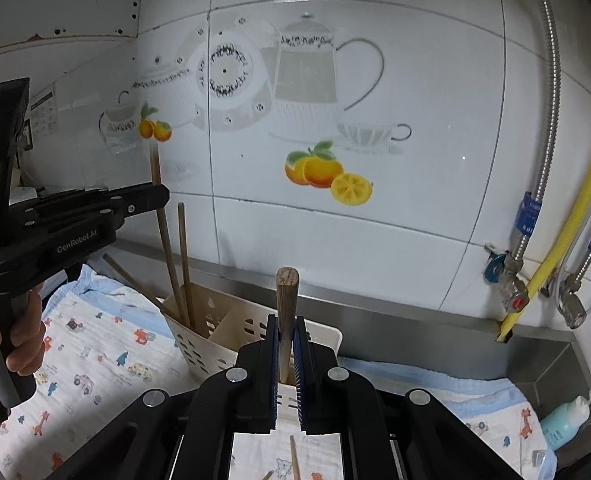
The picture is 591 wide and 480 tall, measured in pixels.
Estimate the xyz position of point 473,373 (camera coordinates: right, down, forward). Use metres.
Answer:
(0.303, 0.214, 0.328)

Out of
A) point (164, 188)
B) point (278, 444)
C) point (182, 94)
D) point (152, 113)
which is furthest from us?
point (152, 113)

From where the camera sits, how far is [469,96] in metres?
0.199

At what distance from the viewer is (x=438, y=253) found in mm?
292

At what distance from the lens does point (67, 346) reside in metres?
0.321

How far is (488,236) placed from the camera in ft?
0.853

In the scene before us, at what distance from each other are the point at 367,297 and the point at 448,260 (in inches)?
4.77

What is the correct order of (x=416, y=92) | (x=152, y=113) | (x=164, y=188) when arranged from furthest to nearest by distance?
(x=152, y=113) > (x=416, y=92) > (x=164, y=188)

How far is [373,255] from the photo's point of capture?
1.047ft

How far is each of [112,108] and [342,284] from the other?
44.4cm

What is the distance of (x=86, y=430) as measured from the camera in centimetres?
21.0

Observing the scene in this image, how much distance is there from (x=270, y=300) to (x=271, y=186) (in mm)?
155

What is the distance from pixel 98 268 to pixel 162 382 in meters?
0.330

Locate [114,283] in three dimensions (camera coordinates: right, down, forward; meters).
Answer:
(-0.373, 0.086, 0.452)

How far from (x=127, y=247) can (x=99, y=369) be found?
226mm

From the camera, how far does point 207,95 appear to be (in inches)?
10.77

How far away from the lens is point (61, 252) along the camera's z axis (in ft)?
0.287

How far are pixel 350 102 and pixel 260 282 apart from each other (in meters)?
0.257

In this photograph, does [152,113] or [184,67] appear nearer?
[184,67]

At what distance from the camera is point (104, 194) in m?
0.151

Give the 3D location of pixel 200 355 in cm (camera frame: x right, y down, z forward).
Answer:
(-10.9, 13.3, 27.2)

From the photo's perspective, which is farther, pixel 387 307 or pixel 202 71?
pixel 387 307

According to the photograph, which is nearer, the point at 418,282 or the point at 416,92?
the point at 416,92
